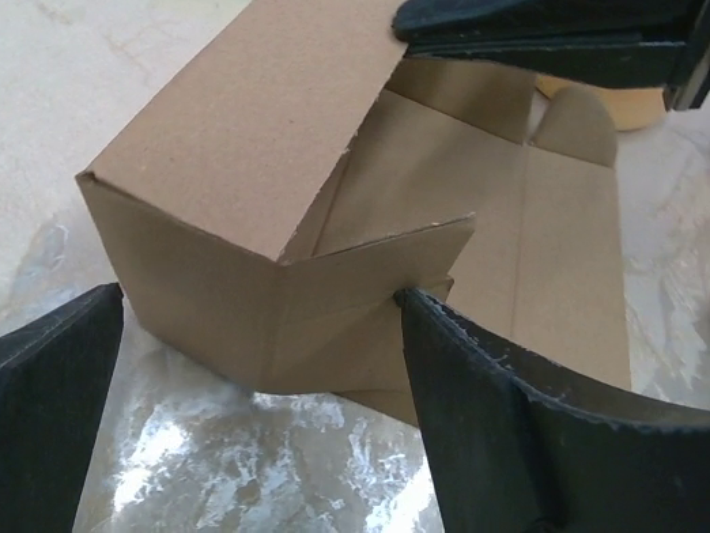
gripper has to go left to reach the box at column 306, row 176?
no
